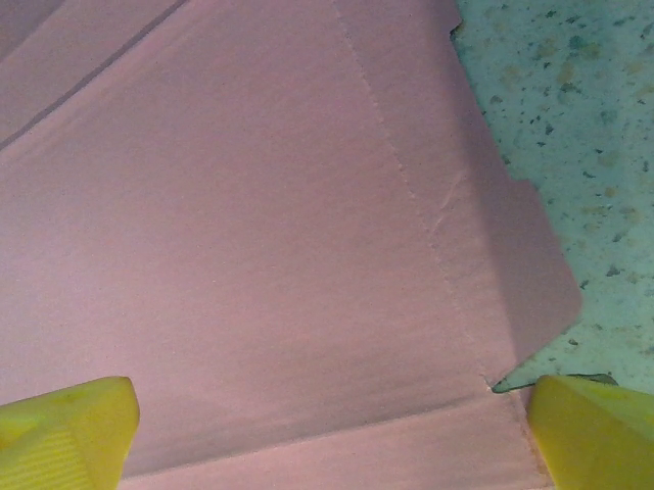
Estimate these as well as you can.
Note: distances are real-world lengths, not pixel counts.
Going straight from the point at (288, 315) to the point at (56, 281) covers 99 mm.
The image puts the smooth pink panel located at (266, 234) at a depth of 117 mm.
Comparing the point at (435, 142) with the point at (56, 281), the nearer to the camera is the point at (435, 142).
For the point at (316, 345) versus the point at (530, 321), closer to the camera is the point at (530, 321).
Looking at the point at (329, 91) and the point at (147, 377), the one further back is the point at (147, 377).
